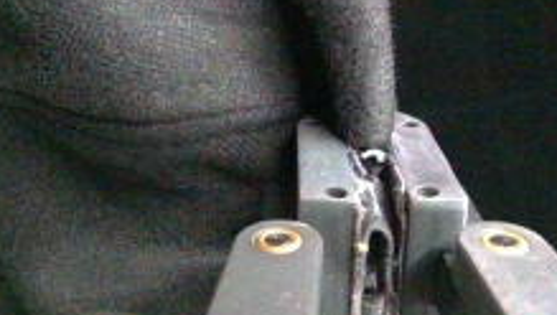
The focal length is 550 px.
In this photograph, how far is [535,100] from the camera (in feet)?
3.924

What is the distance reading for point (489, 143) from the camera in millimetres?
1268

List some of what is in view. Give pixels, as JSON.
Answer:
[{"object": "cloth", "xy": [64, 80]}]

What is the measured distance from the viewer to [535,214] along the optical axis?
1.230 m

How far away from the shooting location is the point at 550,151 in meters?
1.192

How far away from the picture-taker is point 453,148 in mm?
1317

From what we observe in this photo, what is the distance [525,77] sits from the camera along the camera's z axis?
47.28 inches

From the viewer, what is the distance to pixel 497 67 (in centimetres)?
123.5
